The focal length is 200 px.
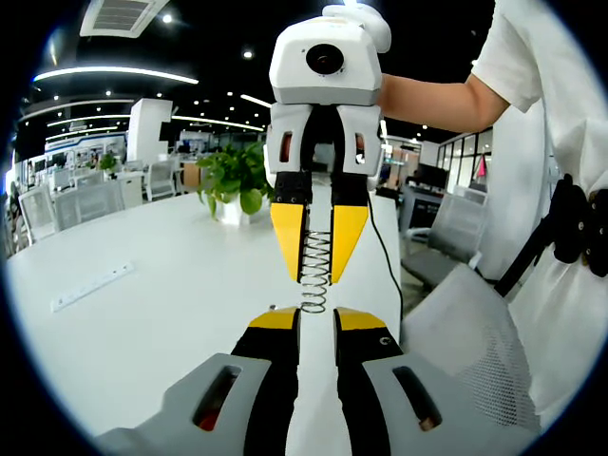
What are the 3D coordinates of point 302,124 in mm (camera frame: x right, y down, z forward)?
(-7, -69, 130)

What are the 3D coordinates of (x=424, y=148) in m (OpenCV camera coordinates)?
(3.768, -2.517, 5.745)

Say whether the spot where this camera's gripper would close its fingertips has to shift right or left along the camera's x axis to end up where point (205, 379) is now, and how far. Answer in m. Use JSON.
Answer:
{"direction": "left", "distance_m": 0.040}

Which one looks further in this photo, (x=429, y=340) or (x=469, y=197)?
(x=469, y=197)

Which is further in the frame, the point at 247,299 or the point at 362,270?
the point at 362,270

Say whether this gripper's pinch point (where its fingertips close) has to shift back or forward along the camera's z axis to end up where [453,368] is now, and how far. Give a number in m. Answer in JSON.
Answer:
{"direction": "forward", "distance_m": 0.046}

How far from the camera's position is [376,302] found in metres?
0.387

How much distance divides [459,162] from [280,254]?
582.3 cm

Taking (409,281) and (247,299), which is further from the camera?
(409,281)

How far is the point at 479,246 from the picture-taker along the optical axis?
3.909ft

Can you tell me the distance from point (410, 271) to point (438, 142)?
6.461 m

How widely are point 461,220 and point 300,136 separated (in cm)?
172.1

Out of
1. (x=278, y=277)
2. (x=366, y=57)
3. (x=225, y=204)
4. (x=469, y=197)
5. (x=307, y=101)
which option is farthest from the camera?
(x=469, y=197)

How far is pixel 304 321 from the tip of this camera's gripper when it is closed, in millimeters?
235

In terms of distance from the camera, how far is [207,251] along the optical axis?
49.7 cm

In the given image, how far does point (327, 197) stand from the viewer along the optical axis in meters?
1.321

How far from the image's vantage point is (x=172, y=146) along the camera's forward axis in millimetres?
4388

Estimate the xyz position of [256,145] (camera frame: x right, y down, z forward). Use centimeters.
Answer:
(-18.5, -25.7, 61.9)

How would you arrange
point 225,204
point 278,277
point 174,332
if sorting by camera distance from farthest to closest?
1. point 225,204
2. point 278,277
3. point 174,332

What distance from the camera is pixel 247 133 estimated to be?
5.607 meters

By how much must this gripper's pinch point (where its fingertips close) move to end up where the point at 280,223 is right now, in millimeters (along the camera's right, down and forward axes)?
(-23, -58, 6)

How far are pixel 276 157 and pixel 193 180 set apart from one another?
4.836 metres

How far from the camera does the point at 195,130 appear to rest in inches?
202.37

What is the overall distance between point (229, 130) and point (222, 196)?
6087 mm

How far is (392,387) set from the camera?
4.3 centimetres

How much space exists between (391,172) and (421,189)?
2686mm

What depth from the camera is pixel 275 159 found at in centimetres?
12.8
